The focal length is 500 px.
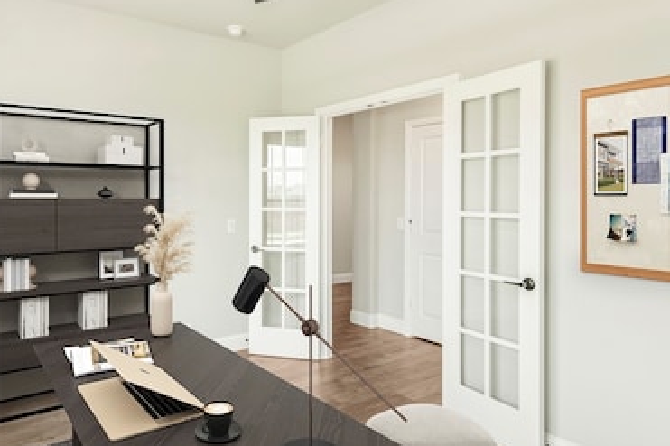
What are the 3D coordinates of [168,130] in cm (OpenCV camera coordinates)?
(-142, -79, 403)

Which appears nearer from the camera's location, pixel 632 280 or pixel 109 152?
pixel 632 280

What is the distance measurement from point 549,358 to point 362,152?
11.0 ft

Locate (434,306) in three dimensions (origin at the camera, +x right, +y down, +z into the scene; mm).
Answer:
(928, 799, 5104)

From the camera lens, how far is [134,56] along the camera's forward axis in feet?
12.4

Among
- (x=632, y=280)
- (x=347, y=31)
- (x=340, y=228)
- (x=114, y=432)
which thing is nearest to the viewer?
(x=114, y=432)

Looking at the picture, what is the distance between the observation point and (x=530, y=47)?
9.48ft

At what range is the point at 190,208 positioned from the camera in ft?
13.7

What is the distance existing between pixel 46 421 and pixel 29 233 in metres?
1.19

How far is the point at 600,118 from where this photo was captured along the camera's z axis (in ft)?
8.63

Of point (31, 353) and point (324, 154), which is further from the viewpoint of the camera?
point (324, 154)

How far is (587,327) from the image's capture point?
109 inches

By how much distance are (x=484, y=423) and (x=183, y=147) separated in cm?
301

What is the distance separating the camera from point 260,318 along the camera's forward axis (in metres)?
4.50

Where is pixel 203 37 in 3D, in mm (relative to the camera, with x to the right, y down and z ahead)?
(-1184, -1656, 4214)

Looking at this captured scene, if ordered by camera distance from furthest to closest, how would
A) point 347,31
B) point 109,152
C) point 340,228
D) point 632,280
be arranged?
point 340,228, point 347,31, point 109,152, point 632,280

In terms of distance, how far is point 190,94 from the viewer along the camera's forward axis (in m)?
4.16

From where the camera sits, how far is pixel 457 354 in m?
3.27

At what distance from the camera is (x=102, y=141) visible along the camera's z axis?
3.61 metres

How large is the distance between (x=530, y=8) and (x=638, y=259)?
4.71 feet

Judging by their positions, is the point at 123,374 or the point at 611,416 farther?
the point at 611,416

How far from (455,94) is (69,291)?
2.80m

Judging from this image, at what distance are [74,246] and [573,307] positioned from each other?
302 cm
